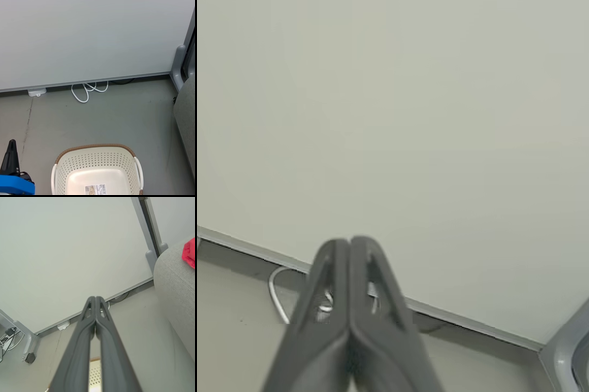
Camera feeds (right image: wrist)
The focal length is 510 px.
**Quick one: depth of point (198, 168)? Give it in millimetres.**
727 mm

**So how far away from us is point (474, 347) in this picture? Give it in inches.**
38.7 in

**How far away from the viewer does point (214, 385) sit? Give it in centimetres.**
64.8 cm

